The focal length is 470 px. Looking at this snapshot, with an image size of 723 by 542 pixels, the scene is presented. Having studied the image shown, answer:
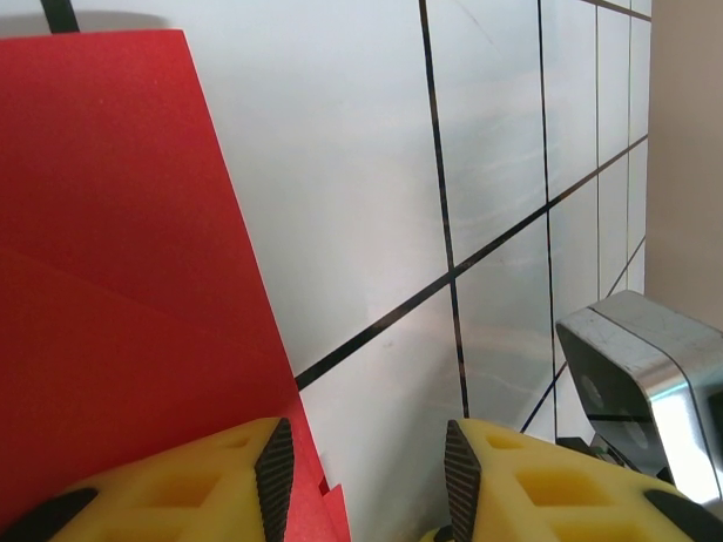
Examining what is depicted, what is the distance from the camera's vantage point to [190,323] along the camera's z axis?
0.267ft

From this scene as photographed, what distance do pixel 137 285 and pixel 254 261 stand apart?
0.92 inches

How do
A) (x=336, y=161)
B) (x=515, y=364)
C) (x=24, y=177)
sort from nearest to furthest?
(x=24, y=177)
(x=336, y=161)
(x=515, y=364)

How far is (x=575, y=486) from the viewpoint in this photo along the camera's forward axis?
70 millimetres

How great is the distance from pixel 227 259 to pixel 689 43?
0.546m

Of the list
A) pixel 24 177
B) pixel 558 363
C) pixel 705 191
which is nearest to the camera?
pixel 24 177

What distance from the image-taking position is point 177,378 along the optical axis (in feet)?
0.263

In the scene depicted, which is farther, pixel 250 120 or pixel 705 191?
pixel 705 191

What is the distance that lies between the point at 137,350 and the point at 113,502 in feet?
0.074

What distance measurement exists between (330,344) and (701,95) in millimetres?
523

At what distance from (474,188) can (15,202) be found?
0.456ft

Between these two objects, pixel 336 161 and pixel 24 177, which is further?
pixel 336 161

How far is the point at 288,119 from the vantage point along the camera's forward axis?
98 mm

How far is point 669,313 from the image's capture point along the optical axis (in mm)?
113

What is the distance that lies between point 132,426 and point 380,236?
75 millimetres

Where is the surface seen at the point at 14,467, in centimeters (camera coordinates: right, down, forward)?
(-4.7, 2.7, 6.2)

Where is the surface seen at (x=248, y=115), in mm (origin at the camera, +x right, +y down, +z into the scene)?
(-22, -30, 90)

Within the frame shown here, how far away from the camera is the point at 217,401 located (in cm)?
8.7

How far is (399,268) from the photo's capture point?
0.439 ft

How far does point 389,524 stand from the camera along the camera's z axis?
140mm

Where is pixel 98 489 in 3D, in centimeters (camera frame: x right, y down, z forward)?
(-3.7, 3.0, 6.4)

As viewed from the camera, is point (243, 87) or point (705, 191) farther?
point (705, 191)

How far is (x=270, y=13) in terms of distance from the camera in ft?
0.303
